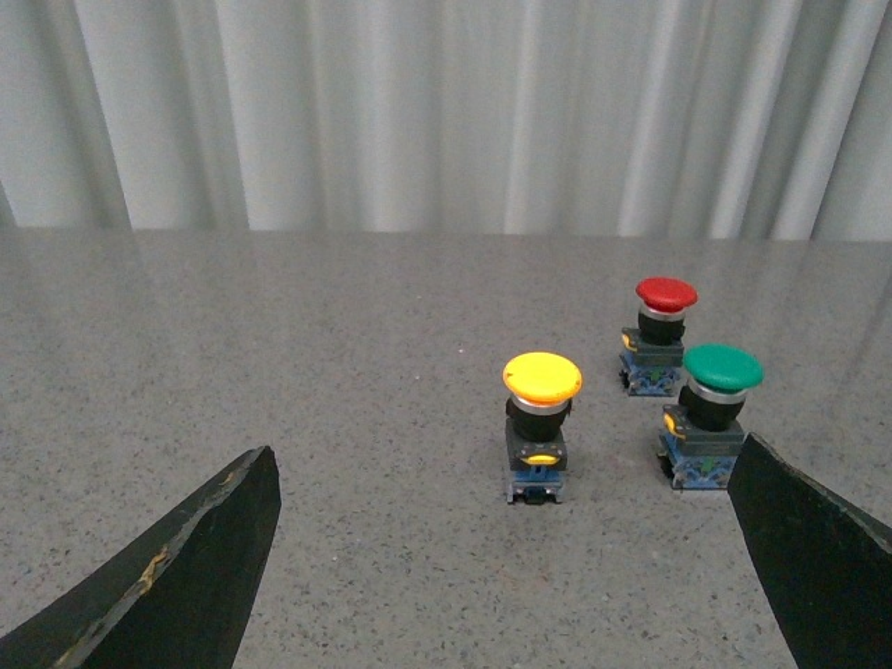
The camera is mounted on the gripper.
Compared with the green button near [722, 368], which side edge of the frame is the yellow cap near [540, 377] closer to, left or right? left
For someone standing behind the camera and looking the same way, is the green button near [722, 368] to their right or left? right
